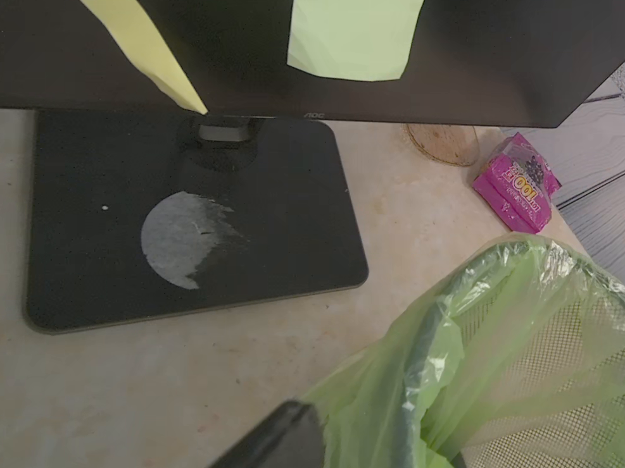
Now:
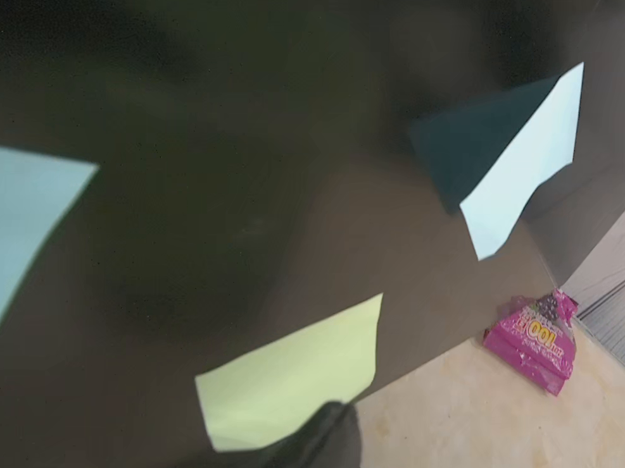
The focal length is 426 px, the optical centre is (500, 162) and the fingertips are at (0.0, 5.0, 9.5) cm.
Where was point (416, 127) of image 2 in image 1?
out of view
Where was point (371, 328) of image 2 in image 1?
[415, 12]
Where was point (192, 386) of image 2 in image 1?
out of view
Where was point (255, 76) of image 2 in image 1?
out of view
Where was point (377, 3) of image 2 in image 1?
out of view
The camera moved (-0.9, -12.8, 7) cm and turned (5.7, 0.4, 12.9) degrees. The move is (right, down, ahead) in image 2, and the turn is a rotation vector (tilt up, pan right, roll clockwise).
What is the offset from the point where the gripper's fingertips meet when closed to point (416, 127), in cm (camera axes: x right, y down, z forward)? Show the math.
Same point in image 1: out of view, so can't triangulate
Estimated depth ≈ 13.7 cm
Right of the camera = (x − centre x) × depth / focal length = (416 − 500) × 13.7 / 426 = -2.7 cm
Down from the camera = (y − centre y) × depth / focal length = (127 − 162) × 13.7 / 426 = -1.1 cm
From the fingertips = (right, down, depth) − fingertips = (-2.7, -1.1, 13.7) − (0.0, 5.0, 9.5) = (-2.7, -6.1, 4.2) cm
Would the fingertips close on that exact spot? no
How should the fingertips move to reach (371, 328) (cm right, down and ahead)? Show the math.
Same point in image 1: (415, 12)
Lens distortion: small, but non-square pixels can throw off triangulation
Estimated depth ≈ 21.7 cm
Right of the camera ≈ -6.6 cm
Down from the camera ≈ 7.9 cm
From the fingertips = (right, down, depth) − fingertips = (-6.6, 7.9, 21.7) − (0.0, 5.0, 9.5) = (-6.6, 2.9, 12.2) cm
Would the fingertips close on that exact spot? no
